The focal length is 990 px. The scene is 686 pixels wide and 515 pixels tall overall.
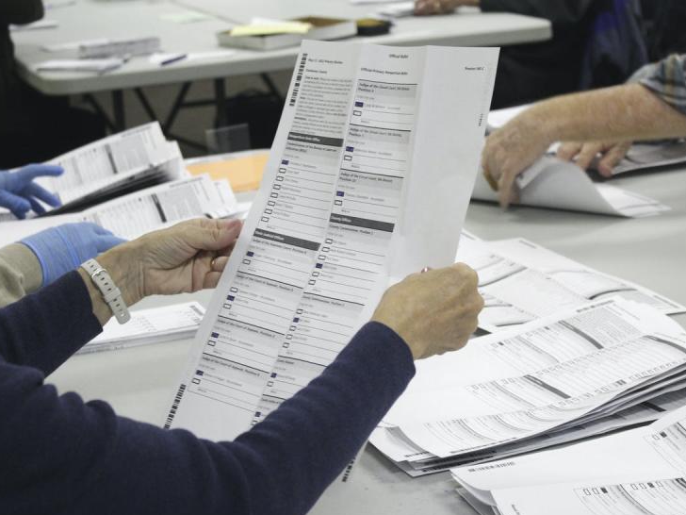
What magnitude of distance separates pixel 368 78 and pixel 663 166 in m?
1.10

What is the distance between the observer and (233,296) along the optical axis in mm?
1057

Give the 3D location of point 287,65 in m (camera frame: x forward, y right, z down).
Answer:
(2.92, -0.16, -0.57)

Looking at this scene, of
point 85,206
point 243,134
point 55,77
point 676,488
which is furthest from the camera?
point 55,77

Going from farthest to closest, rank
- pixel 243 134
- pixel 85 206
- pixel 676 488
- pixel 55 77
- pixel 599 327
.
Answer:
pixel 55 77
pixel 243 134
pixel 85 206
pixel 599 327
pixel 676 488

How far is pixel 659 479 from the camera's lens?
0.93 m

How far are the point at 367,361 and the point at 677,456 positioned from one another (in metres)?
0.35

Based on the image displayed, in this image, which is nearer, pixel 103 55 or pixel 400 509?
pixel 400 509

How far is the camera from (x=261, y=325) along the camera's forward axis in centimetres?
103

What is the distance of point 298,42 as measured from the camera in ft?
9.76

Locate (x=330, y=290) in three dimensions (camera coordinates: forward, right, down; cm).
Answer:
(100, -1, 3)

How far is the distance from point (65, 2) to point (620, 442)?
370 cm

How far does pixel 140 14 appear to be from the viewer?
3.77m

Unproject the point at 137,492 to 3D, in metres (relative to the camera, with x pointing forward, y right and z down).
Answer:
(0.69, -0.14, 0.16)

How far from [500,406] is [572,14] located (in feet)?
8.47

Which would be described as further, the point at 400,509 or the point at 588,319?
the point at 588,319

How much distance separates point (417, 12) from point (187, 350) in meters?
2.42

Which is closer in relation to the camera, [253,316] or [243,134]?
[253,316]

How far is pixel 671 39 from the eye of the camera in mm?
3133

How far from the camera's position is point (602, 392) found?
1072 millimetres

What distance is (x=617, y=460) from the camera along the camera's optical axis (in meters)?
0.97

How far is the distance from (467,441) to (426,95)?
14.0 inches

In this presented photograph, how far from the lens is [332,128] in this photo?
107 centimetres
